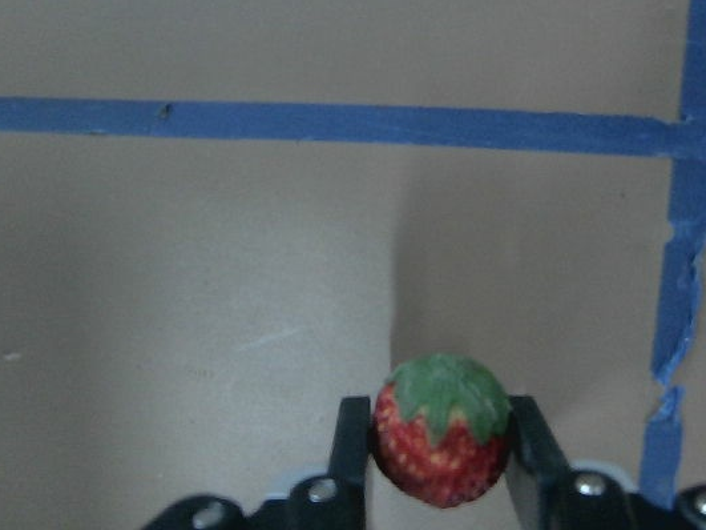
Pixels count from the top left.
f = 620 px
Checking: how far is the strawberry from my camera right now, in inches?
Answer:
5.3 inches
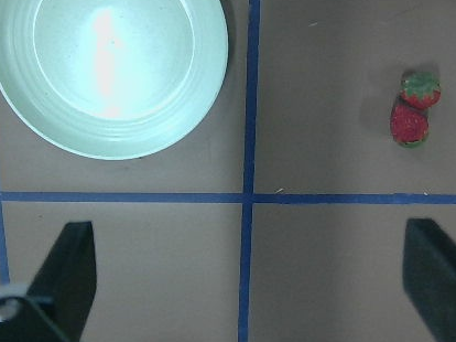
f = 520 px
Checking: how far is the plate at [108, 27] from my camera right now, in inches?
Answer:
17.2 inches
